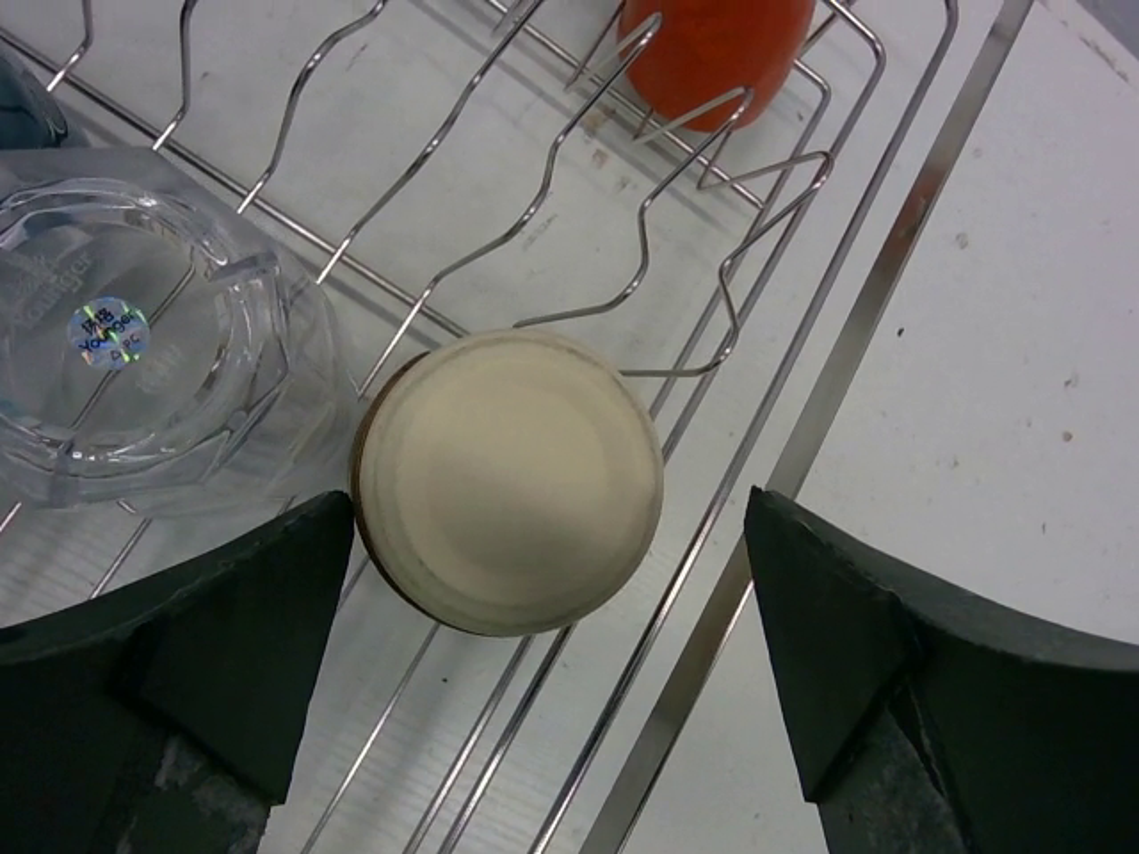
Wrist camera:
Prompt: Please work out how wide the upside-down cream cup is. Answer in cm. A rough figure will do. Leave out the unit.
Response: 7

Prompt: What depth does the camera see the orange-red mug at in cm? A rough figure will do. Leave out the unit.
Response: 22

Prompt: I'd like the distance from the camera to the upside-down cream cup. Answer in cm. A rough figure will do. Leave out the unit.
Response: 15

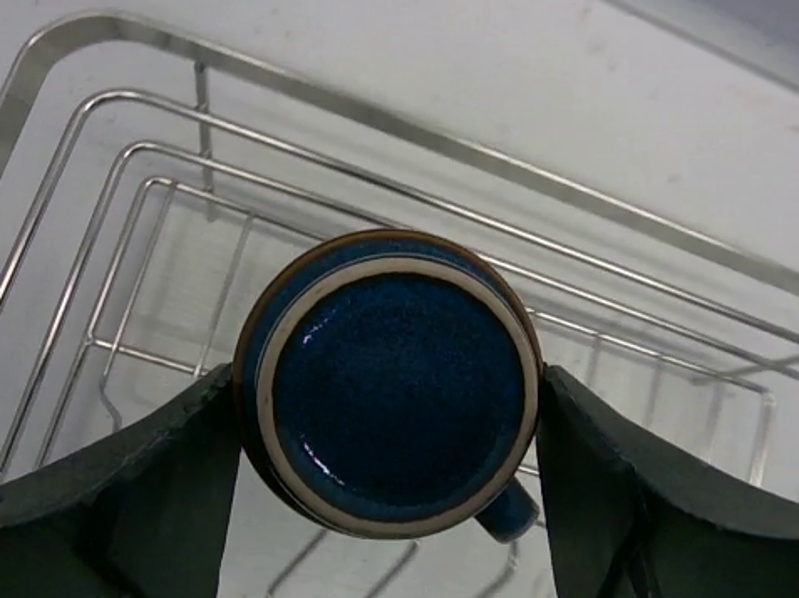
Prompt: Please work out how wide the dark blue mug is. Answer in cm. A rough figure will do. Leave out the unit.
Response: 6

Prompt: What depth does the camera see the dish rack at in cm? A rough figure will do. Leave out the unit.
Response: 26

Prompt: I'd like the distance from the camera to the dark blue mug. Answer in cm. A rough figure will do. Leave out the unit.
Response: 12

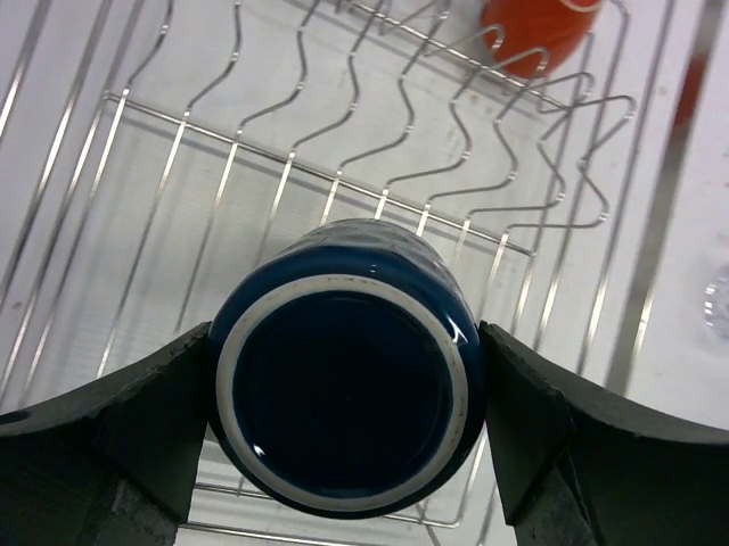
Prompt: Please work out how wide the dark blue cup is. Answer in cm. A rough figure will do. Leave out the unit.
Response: 8

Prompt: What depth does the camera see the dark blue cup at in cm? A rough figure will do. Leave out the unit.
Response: 12

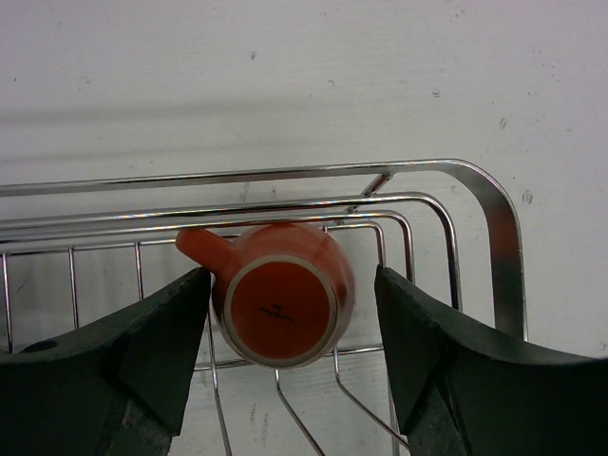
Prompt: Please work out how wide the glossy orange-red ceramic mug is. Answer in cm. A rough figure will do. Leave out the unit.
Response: 5

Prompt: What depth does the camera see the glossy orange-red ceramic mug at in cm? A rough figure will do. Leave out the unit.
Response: 13

